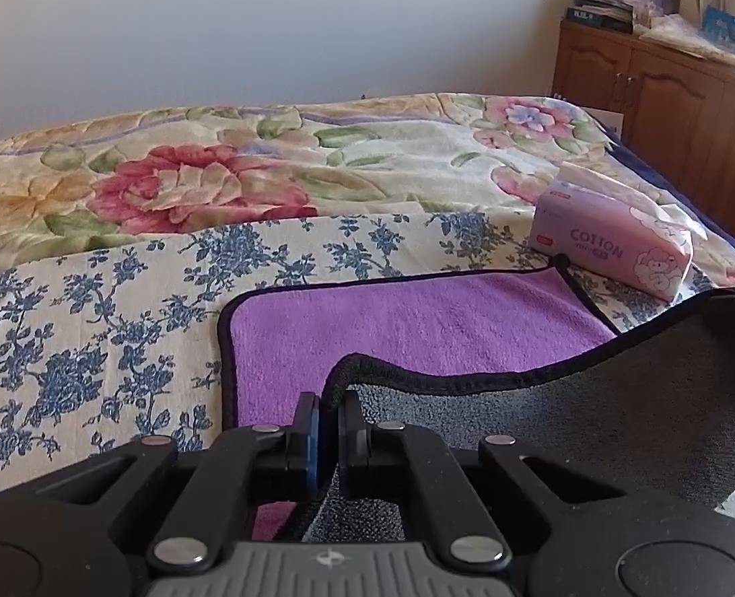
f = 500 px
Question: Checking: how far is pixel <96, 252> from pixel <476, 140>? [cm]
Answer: 62.1

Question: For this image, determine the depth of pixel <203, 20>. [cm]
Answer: 129.5

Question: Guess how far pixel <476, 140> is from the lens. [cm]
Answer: 79.4

